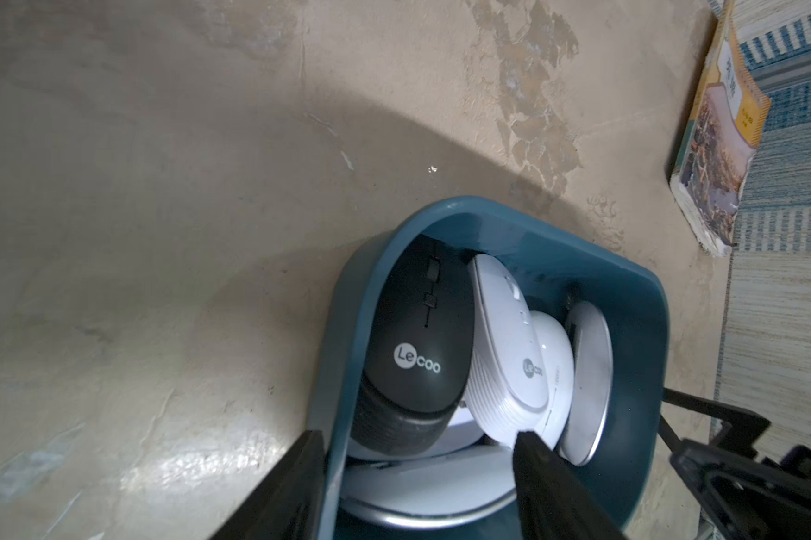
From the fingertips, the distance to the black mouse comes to 3.0 cm.
